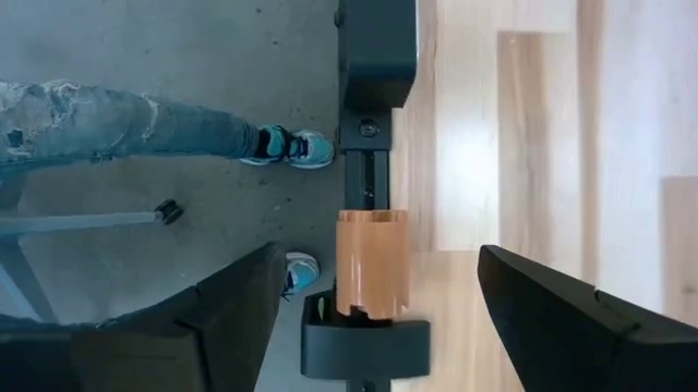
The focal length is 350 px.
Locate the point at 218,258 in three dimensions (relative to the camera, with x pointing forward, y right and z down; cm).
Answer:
(77.7, -28.7, 13.4)

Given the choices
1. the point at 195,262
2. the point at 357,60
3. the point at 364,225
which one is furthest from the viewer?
the point at 195,262

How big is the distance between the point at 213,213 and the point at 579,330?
0.79 m

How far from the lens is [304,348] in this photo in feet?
0.54

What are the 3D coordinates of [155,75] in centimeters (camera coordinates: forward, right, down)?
(79.1, -43.5, -27.3)

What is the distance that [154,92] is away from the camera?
2.589 ft

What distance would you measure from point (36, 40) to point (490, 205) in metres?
1.02

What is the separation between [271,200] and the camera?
2.588 ft

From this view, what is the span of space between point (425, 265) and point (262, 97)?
72.5 centimetres

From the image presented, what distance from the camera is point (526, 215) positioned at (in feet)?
0.58

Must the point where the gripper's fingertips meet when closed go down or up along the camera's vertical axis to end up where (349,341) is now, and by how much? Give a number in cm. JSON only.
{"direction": "down", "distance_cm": 4.6}

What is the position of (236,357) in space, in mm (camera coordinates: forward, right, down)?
(73, -24, 33)

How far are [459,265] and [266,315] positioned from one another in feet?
0.36

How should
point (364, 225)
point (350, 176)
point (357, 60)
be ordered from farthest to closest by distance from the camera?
point (350, 176), point (364, 225), point (357, 60)

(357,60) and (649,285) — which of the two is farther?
(649,285)

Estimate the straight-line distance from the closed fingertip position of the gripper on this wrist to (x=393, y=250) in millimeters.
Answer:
38

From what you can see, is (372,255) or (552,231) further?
(552,231)

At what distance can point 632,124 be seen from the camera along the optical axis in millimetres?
181

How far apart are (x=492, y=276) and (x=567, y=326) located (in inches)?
1.13

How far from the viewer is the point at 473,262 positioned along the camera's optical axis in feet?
0.57

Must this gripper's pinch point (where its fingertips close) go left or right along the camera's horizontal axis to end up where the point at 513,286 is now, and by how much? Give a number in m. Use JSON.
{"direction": "right", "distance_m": 0.030}

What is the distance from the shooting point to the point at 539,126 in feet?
0.58

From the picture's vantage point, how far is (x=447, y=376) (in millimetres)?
171

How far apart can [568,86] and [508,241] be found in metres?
0.09

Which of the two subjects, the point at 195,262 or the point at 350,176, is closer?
the point at 350,176

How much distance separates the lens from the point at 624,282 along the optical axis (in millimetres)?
179

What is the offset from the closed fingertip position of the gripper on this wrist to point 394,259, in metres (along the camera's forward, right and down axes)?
(0.037, 0.008, 0.007)
